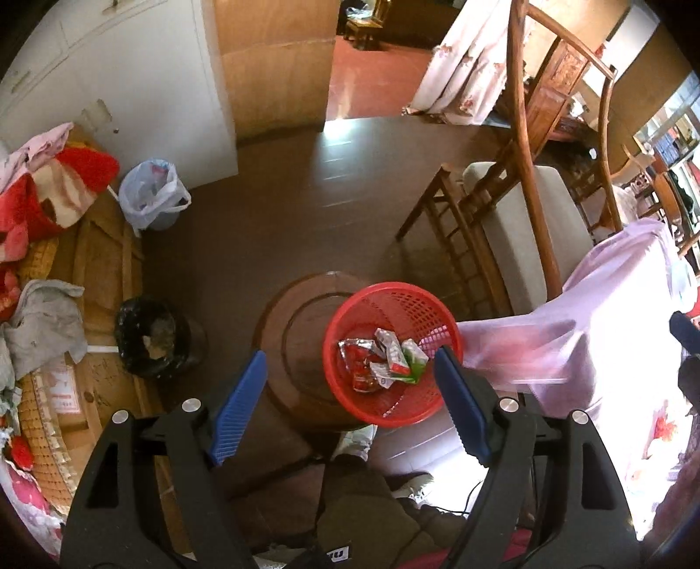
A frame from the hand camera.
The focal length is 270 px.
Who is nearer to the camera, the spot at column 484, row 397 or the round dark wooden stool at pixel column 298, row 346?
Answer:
the spot at column 484, row 397
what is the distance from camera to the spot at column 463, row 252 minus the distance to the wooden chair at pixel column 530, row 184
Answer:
30.3 cm
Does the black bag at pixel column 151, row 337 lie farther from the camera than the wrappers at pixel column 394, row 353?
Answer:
yes
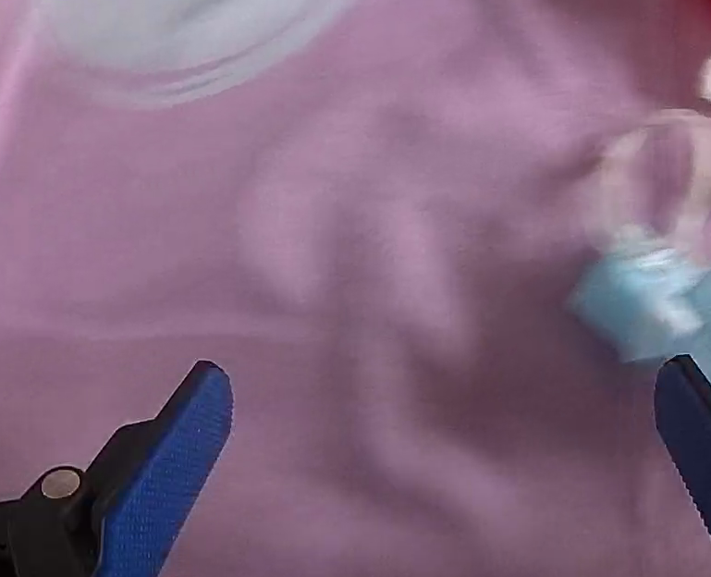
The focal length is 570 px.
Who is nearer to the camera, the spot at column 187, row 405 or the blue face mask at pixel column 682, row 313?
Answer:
the spot at column 187, row 405
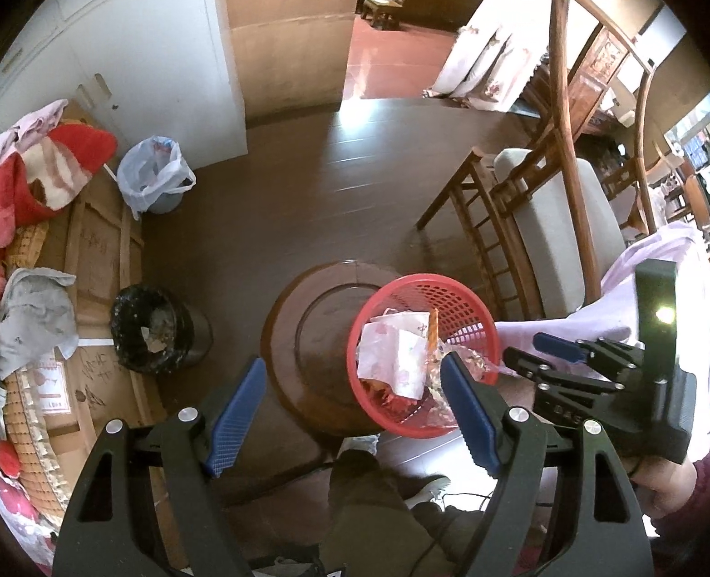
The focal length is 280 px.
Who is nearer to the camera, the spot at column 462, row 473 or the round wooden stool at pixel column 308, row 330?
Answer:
the round wooden stool at pixel column 308, row 330
